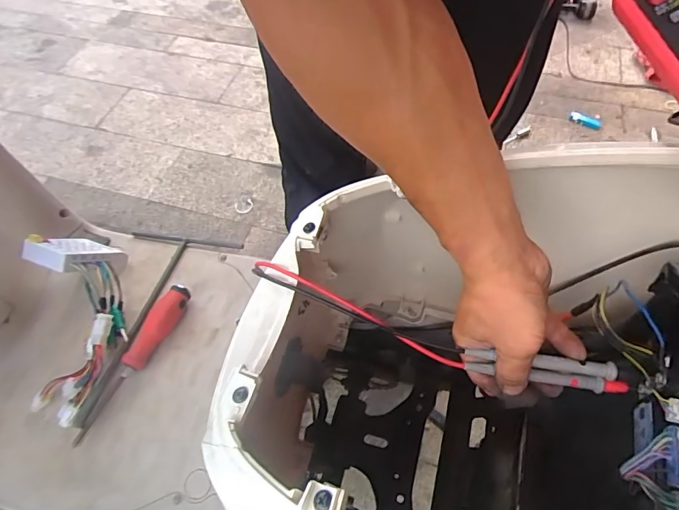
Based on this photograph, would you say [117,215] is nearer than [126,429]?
No

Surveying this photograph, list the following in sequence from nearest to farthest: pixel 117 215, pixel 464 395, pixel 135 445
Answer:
pixel 135 445, pixel 464 395, pixel 117 215

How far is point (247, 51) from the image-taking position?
1506 mm

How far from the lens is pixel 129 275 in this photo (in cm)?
63.5

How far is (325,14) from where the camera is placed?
8.77 inches

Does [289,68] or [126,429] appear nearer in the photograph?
[289,68]

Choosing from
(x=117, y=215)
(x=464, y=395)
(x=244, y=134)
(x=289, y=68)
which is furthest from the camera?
(x=244, y=134)

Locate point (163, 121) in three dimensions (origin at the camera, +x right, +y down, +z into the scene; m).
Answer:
(-0.510, -0.387, 1.328)

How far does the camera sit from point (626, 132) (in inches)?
48.51

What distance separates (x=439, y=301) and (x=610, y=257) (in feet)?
0.62

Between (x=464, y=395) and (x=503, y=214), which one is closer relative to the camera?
(x=503, y=214)

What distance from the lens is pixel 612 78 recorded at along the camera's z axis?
136.2 cm

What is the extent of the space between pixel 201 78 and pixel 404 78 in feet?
4.39

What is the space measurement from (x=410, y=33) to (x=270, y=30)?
0.238ft

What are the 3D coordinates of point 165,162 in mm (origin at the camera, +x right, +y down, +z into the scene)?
(-456, -243, 1202)

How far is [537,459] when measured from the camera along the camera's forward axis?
19.17 inches

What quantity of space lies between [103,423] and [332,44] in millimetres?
490

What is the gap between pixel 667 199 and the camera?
1.221 ft

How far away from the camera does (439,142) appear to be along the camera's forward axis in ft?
0.86

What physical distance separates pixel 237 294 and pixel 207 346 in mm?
76

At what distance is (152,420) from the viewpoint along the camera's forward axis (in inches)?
20.68

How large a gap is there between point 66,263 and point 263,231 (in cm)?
54.4

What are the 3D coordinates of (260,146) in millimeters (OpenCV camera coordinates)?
(-212, -292, 1233)
